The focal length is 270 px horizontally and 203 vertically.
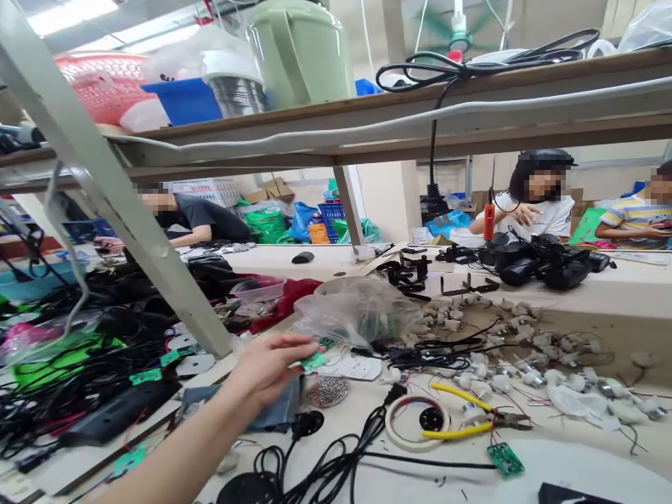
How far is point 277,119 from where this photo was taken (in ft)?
1.063

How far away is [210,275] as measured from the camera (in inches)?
43.84

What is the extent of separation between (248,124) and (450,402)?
55.1cm

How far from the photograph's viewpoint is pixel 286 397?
1.510ft

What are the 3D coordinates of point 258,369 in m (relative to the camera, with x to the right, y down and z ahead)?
(-0.084, 0.177, 0.326)

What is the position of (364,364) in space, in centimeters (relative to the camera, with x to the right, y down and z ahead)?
(5.2, 28.2, 49.0)

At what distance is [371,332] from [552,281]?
0.561 m

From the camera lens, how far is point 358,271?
1.035 meters

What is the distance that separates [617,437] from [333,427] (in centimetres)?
39.3

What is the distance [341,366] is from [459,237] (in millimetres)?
1372

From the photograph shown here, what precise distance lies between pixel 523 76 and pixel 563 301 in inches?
26.08

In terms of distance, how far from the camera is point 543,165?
3.142 ft

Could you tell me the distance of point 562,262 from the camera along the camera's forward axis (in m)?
0.626

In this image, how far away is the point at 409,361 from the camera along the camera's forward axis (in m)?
0.476

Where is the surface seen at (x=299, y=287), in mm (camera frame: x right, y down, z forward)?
(-102, 142, 845)

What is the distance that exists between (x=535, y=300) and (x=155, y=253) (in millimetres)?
794

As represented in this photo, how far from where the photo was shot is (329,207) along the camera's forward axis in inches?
111.74

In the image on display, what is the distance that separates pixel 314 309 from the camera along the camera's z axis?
0.538 metres
